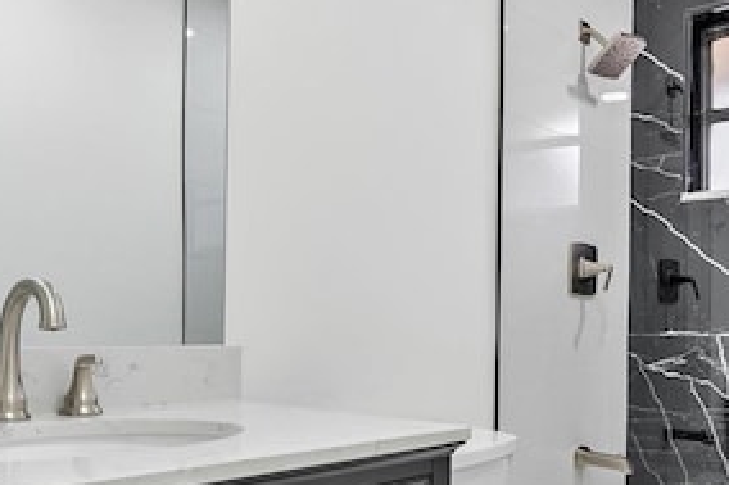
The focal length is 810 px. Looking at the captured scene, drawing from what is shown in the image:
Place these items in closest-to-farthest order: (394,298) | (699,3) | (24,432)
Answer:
(24,432) → (394,298) → (699,3)

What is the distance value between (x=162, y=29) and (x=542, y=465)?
161 cm

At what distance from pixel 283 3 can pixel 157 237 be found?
557mm

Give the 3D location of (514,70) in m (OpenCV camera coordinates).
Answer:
(0.44, -0.49, 2.34)

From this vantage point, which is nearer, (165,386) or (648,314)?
(165,386)

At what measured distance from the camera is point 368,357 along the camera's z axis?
1.82 metres

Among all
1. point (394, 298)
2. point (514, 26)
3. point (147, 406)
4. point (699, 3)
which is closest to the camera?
point (147, 406)

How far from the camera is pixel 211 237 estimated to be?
1.54 m

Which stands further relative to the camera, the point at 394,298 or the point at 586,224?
the point at 586,224

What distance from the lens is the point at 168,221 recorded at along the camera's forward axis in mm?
1499

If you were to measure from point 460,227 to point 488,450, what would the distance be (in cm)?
70

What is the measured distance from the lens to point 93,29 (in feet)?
4.72

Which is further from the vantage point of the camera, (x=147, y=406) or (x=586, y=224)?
(x=586, y=224)

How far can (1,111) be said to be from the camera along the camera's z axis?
1.31 m

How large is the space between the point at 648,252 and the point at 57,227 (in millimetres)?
2064

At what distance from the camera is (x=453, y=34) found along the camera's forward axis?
2163mm

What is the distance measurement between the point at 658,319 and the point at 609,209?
43cm

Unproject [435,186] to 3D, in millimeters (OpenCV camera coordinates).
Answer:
(186, -138, 2057)

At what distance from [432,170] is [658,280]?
1.15 m

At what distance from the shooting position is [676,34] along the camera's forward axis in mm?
2846

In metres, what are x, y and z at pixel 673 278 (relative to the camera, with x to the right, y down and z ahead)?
(1.08, 0.12, 2.71)

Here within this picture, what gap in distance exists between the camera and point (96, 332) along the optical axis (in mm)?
1361

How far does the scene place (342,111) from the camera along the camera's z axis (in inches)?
71.3
